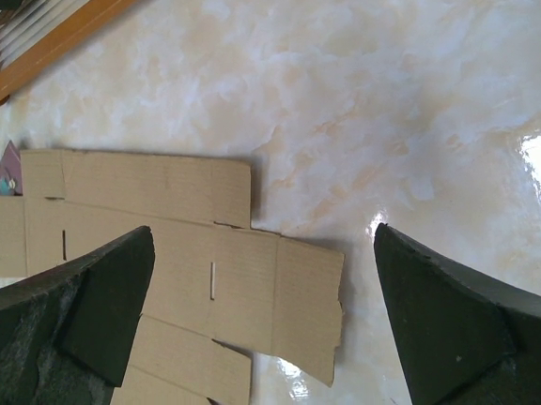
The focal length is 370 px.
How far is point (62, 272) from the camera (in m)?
0.09
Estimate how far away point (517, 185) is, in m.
0.19
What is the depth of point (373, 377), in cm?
23.1
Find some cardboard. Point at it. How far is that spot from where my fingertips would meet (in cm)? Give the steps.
Where the fingertips would meet: pixel (264, 233), depth ≈ 14.9 cm
Cardboard: pixel (250, 290), depth ≈ 26.7 cm
Ahead = object depth − fingertip depth = 26.7 − 14.9 = 11.8 cm
Right of the fingertips ≈ -1.4 cm
Down from the fingertips ≈ 5.8 cm
Straight-line distance = √(ahead² + right² + down²) = √(11.8² + (-1.4)² + 5.8²) = 13.2 cm
